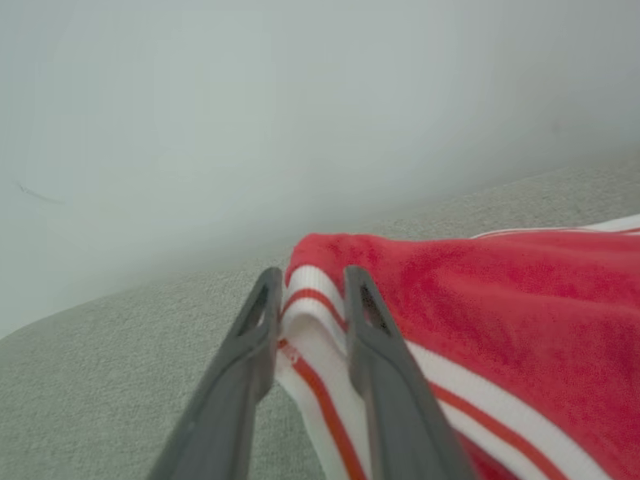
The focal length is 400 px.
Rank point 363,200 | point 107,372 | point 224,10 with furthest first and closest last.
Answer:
point 363,200, point 224,10, point 107,372

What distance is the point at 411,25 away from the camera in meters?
0.248

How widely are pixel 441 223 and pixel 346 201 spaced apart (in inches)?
5.02

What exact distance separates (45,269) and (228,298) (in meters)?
0.245

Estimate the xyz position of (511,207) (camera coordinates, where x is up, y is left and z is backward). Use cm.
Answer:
(1.6, -9.8, -20.5)

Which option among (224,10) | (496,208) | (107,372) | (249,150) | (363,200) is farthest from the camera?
(363,200)

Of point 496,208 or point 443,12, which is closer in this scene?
point 496,208

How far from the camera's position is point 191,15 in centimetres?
23.1

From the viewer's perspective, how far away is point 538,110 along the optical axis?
0.956 feet

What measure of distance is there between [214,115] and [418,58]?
13.8 cm

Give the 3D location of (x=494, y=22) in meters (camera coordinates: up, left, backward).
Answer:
(0.135, -0.108, -0.252)

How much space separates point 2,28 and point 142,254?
0.180m

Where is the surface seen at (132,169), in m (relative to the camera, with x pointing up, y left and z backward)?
(0.052, 0.138, -0.287)

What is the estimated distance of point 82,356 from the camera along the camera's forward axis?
18.1 cm

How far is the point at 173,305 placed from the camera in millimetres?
196

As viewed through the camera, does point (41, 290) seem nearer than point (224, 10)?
No

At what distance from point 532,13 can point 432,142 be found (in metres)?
0.097

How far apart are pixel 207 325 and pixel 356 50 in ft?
0.623

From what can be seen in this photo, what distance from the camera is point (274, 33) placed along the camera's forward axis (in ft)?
0.795

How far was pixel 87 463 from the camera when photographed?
5.10 inches

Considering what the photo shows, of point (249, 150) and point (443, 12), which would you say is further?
point (249, 150)

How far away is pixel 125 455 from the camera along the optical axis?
0.128 meters

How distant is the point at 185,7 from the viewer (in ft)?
0.750
